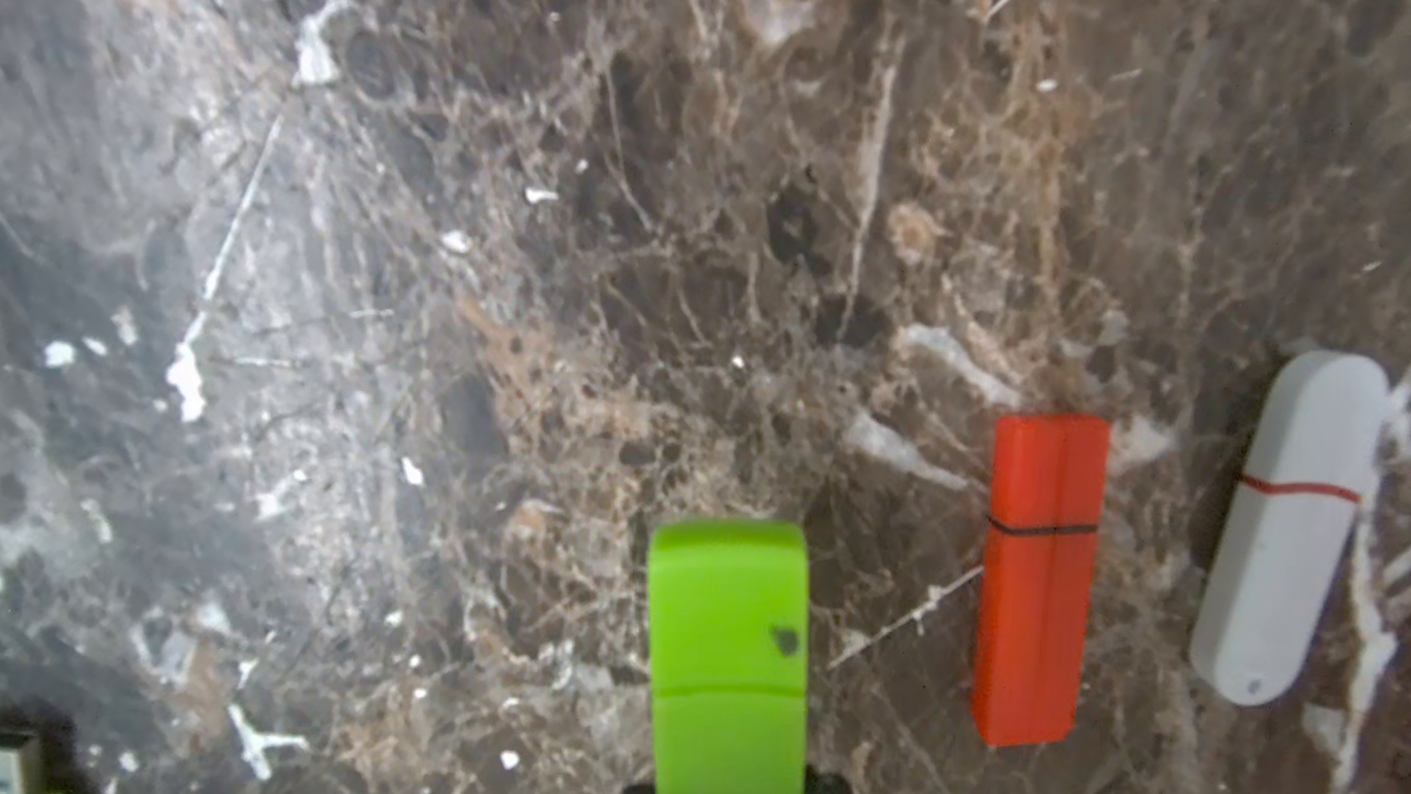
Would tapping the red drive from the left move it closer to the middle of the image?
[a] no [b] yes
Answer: [a]
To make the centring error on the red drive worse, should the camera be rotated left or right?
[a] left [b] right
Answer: [a]
